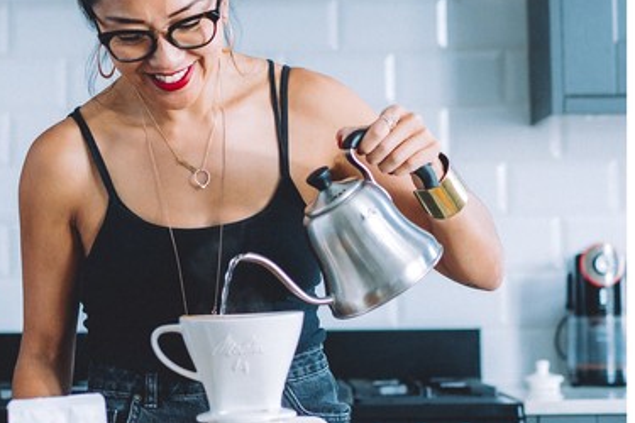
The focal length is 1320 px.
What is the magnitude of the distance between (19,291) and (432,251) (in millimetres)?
2149

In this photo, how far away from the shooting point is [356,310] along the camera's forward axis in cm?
123

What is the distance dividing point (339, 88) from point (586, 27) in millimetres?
1372

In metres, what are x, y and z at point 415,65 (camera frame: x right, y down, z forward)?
(0.24, -0.37, 3.31)

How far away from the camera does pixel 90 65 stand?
9.39 ft

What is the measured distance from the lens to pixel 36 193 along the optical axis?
1.77 meters

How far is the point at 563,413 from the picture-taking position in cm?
280

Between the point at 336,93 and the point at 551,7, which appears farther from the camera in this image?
the point at 551,7

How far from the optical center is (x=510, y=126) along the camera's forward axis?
10.9 ft

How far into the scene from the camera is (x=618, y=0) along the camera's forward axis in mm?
3041

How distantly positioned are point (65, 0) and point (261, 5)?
49 cm

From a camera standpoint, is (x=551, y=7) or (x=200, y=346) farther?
(x=551, y=7)

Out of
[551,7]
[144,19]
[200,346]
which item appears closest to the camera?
[200,346]

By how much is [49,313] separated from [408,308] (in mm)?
1618

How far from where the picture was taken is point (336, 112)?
182 cm

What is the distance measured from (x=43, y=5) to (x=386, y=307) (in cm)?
113

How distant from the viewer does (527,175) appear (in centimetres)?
331

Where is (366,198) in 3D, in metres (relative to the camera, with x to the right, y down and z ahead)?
(0.04, -0.01, 1.21)

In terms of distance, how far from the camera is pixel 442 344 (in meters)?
3.25

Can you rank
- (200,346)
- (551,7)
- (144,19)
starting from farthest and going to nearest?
(551,7) → (144,19) → (200,346)

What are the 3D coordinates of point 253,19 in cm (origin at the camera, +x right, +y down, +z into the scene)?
(-16, -48, 327)

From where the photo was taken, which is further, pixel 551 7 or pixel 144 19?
pixel 551 7

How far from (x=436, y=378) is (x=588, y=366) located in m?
0.36
